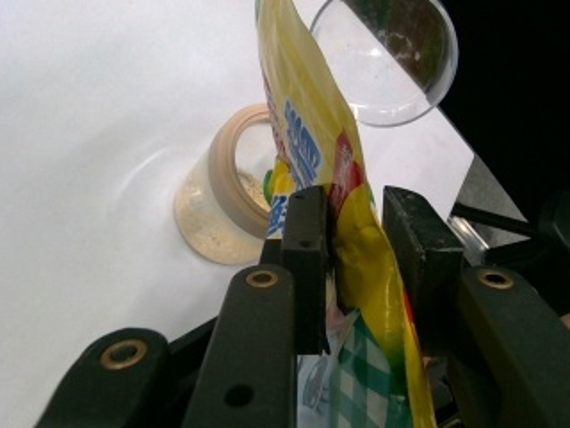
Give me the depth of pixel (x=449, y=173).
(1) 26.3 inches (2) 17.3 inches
(2) 17.3 inches
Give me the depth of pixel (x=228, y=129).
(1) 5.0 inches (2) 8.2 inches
(2) 8.2 inches
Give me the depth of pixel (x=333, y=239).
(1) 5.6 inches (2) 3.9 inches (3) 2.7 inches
(2) 3.9 inches
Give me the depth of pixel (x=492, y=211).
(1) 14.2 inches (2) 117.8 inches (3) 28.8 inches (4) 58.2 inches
(4) 58.2 inches
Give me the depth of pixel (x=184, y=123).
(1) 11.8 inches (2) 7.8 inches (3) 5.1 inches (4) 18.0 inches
(1) 11.8 inches
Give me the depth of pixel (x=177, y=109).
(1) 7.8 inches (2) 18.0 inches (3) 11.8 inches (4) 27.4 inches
(3) 11.8 inches
